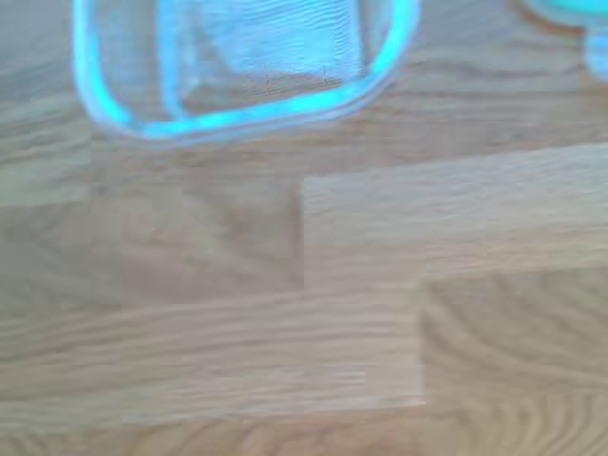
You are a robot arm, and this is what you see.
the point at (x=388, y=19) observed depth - 262 mm
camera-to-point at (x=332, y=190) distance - 256 mm
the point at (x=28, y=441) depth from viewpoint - 254 mm
